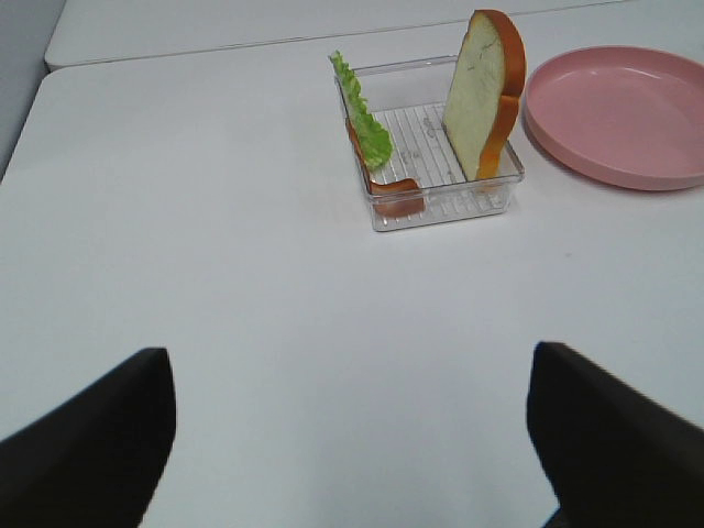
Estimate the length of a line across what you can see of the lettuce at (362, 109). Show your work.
Actual size ≈ 10.3 cm
Opposite edges: (346, 63), (382, 164)
Size in pixels = √((382 - 346)² + (164 - 63)²) = 107 px
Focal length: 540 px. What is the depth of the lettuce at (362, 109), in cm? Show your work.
Distance from the camera = focal length · actual size / size in pixels = 540 · 10.3 / 107 = 52.0 cm
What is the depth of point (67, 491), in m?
0.078
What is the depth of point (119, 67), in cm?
66.6
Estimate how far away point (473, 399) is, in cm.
37.3
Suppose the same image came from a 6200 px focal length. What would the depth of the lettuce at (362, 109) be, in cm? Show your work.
Distance from the camera = focal length · actual size / size in pixels = 6200 · 10.3 / 107 = 596.8 cm
